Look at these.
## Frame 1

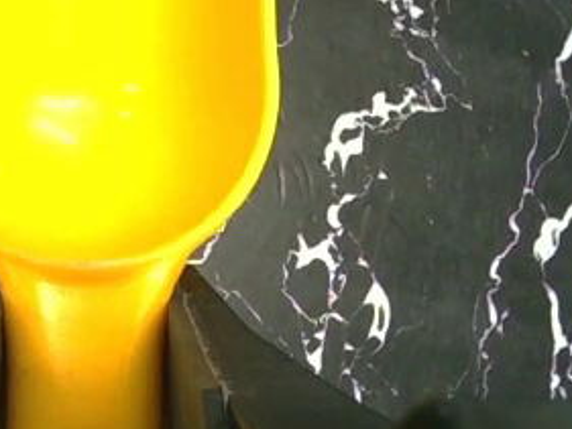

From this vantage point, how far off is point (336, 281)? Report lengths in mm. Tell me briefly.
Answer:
The depth is 392 millimetres.
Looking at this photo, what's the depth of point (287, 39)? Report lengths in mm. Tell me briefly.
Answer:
Maybe 385 millimetres.
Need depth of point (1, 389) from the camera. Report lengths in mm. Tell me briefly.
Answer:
The depth is 118 millimetres.
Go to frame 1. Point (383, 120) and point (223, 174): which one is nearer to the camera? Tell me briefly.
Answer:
Point (223, 174), by the look of it.
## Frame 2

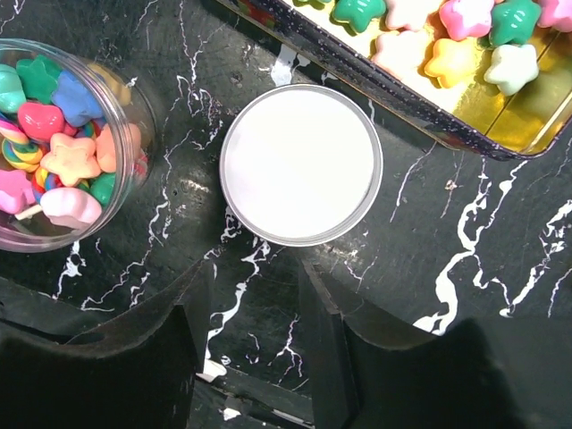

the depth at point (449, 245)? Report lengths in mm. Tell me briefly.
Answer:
Roughly 235 millimetres from the viewpoint.
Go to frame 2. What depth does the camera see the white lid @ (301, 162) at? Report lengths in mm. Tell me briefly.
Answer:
It's about 210 millimetres away.
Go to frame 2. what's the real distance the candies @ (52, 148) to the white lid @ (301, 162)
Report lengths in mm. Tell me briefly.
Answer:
I'd say 120 millimetres.
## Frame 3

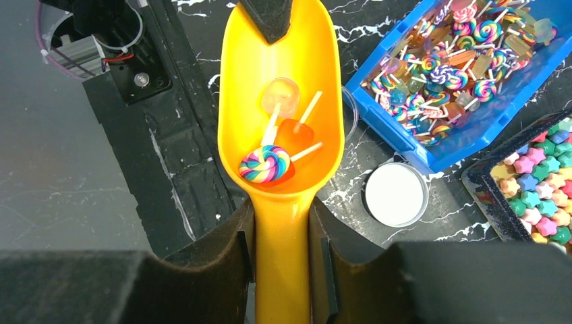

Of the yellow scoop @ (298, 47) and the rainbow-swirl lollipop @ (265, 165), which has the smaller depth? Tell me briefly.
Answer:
The rainbow-swirl lollipop is in front.
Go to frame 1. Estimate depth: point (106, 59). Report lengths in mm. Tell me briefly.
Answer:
The camera is 146 millimetres from point (106, 59).
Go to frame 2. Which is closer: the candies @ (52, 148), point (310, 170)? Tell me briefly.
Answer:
The candies @ (52, 148), by the look of it.
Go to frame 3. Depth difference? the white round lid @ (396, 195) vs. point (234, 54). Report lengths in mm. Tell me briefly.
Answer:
About 242 millimetres further away.
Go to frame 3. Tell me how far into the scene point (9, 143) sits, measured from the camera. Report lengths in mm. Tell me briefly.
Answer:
Around 386 millimetres.
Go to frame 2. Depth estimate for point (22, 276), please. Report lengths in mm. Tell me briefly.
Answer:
Looks like 218 millimetres.
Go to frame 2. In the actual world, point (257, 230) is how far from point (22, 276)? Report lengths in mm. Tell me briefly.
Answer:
Close to 143 millimetres.
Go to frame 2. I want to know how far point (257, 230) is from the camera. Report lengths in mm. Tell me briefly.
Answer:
Looks like 212 millimetres.
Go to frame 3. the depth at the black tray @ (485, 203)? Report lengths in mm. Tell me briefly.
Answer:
About 382 millimetres.
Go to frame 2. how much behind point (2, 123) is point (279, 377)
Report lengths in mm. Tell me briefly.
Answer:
By about 101 millimetres.
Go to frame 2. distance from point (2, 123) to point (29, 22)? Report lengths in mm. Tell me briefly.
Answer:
About 67 millimetres.
